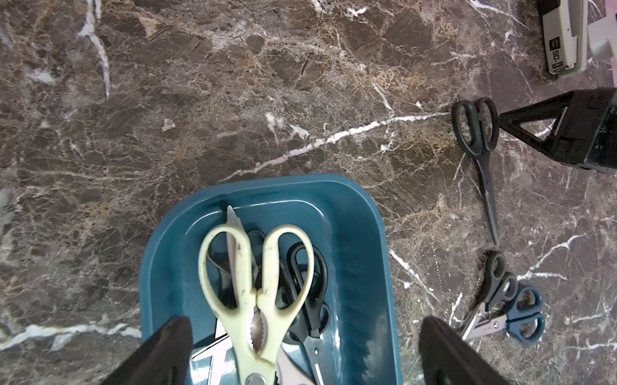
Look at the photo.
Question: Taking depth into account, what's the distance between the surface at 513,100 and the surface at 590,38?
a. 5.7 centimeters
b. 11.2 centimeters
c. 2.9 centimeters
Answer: b.

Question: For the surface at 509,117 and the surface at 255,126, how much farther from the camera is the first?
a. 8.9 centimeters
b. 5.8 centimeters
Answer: a.

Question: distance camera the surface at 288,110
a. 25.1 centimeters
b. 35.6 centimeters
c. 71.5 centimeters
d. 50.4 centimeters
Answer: a.

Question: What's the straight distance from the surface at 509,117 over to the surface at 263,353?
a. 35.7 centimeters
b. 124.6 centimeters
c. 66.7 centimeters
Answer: a.

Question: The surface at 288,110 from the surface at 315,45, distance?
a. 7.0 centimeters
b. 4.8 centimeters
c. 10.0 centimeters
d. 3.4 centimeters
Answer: a.

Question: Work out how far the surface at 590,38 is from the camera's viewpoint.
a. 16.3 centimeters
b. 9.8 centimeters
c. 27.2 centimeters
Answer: c.

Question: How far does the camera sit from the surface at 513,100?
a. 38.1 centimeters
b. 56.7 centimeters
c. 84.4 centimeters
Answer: a.

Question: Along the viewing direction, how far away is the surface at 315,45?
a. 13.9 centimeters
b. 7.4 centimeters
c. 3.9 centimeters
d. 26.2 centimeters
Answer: d.

